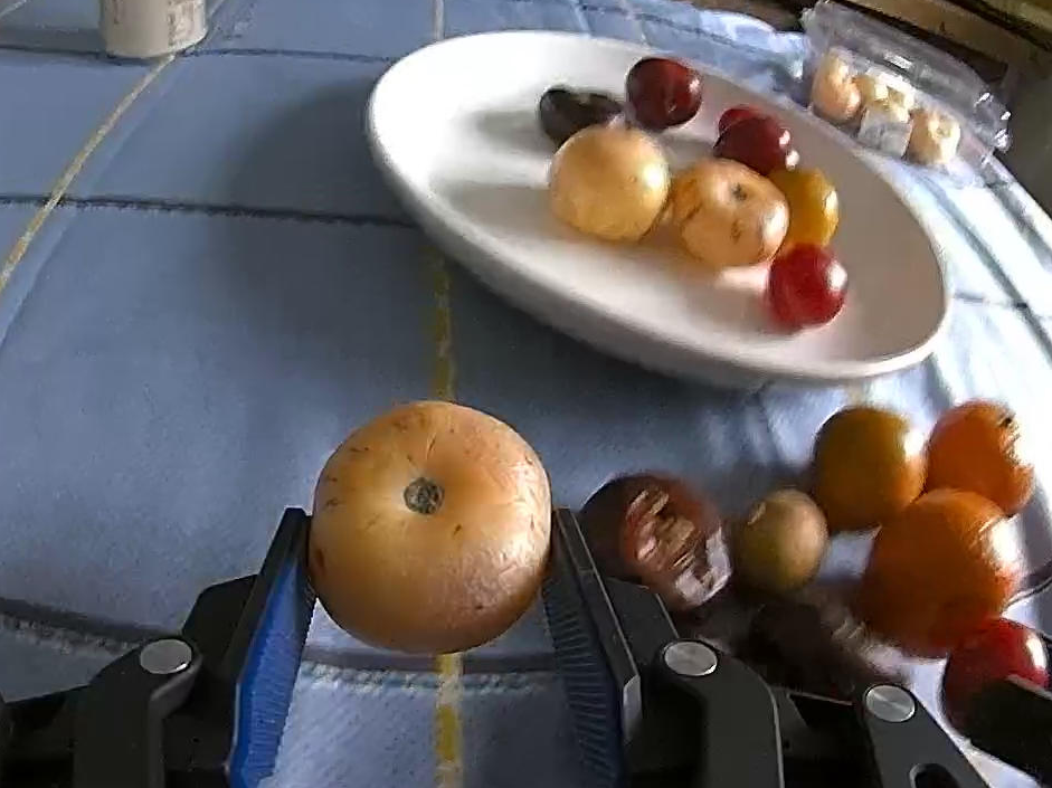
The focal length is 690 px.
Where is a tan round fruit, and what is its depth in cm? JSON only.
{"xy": [429, 532], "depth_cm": 10.3}
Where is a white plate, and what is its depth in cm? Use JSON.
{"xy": [455, 134], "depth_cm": 28.8}
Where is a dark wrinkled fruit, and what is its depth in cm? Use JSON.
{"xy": [567, 108], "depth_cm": 29.0}
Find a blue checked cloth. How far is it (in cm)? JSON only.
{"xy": [176, 335], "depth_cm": 20.3}
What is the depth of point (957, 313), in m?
0.276
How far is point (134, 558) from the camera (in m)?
0.152
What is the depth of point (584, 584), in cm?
9.6
